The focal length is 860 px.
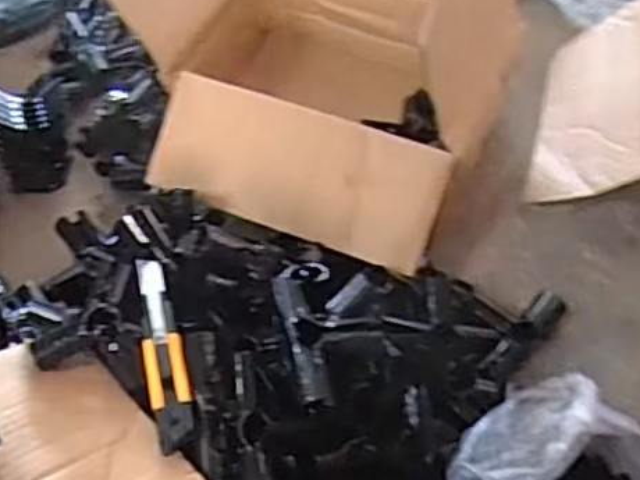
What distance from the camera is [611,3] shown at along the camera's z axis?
4.134ft

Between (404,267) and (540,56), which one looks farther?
(540,56)

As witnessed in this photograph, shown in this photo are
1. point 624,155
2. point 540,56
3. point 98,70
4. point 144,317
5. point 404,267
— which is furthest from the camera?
point 540,56

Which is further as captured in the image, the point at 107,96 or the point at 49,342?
the point at 107,96

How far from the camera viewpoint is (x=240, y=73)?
3.904 ft

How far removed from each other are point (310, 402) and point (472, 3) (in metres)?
0.50

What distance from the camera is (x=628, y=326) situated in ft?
3.09

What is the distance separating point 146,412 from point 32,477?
0.10 m

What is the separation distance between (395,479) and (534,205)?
45.1 cm

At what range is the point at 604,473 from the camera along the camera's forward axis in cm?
76.2

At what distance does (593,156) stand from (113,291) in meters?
0.59

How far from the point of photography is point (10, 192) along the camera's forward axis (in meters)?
1.04

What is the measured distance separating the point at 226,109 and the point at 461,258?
312 millimetres

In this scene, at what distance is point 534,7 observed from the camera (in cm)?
128.3

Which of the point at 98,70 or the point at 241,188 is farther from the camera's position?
the point at 98,70

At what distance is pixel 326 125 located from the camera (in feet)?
2.98

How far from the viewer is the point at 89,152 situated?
1056 mm

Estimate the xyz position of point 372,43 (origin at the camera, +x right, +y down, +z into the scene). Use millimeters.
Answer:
(70, -265, 1167)

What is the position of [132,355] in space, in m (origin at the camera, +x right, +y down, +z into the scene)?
(-0.159, 0.098, 0.725)

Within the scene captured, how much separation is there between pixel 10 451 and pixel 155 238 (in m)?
0.23

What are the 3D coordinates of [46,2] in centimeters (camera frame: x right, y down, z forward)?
(-39.3, -34.1, 122.1)

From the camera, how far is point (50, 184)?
1.04 meters

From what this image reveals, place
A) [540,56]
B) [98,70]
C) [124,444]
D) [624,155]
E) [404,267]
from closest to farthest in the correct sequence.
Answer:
1. [124,444]
2. [404,267]
3. [624,155]
4. [98,70]
5. [540,56]
